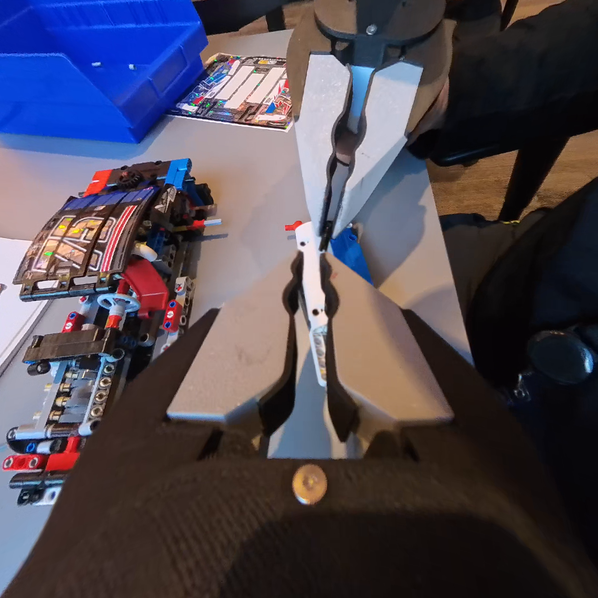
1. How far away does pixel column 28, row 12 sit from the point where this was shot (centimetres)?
In camera coordinates, pixel column 28, row 12 has a depth of 43.2 centimetres.
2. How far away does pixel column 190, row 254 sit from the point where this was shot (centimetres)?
In camera coordinates, pixel column 190, row 254 has a depth of 26.4 centimetres.
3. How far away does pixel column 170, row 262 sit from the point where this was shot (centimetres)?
In camera coordinates, pixel column 170, row 262 has a depth of 24.7 centimetres.
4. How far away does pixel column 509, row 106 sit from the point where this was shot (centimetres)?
In camera coordinates, pixel column 509, row 106 has a depth of 23.5 centimetres.
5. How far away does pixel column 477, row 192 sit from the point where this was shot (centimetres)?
In camera coordinates, pixel column 477, row 192 has a depth of 106.5 centimetres.
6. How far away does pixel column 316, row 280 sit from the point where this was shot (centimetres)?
In camera coordinates, pixel column 316, row 280 has a depth of 20.8 centimetres.
